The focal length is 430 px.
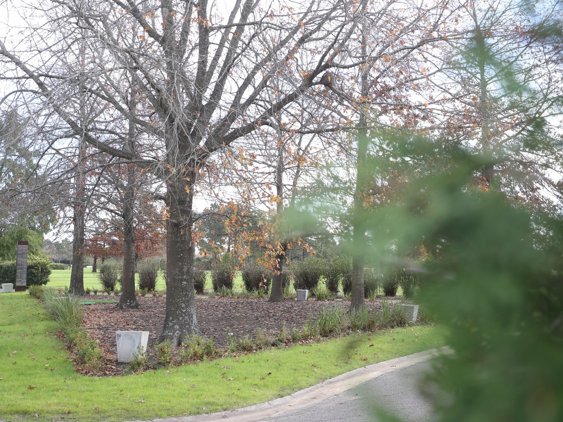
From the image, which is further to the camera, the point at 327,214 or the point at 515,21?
the point at 515,21

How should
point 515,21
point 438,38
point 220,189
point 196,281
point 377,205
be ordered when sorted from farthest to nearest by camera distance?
point 196,281
point 220,189
point 438,38
point 515,21
point 377,205

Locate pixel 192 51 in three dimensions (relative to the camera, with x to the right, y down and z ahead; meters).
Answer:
(-1.84, -3.29, 8.88)

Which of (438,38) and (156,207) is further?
(156,207)

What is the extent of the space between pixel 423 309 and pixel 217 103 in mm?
7713

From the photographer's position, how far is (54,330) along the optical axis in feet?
39.0

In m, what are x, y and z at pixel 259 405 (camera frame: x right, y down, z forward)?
(-0.33, 2.92, 6.48)

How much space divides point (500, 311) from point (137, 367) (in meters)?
8.65

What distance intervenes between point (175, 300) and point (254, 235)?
2.71 m

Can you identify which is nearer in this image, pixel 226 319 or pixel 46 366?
pixel 46 366

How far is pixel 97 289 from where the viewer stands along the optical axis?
86.0 ft

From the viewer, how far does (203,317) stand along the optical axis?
13.7 m

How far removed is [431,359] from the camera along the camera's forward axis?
0.56 m

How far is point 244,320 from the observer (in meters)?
13.1

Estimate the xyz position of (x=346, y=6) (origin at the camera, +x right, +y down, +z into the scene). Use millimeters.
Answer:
(1104, -3473, 7357)

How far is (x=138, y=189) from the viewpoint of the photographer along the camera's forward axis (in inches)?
391

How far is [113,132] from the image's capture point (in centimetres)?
935

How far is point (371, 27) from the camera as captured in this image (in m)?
7.33

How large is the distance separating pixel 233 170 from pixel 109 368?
455 centimetres

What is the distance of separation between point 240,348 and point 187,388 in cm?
268

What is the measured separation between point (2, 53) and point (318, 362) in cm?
833

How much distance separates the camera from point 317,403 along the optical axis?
6599 millimetres

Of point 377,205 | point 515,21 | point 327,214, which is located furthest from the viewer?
point 515,21
